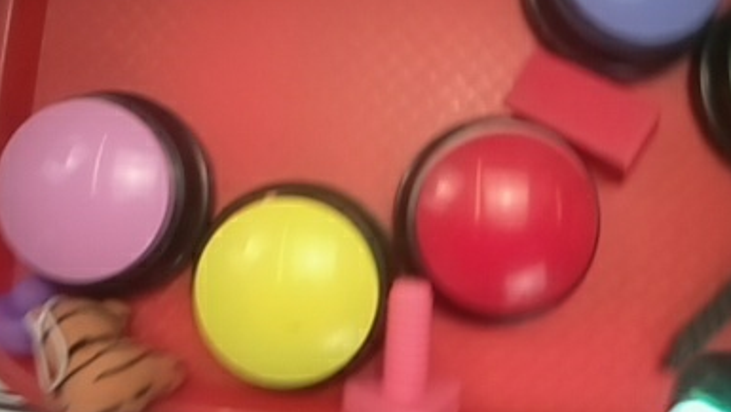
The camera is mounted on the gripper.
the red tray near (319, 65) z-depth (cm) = 27
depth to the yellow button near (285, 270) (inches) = 9
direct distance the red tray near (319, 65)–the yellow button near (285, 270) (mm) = 92
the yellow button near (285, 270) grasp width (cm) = 7
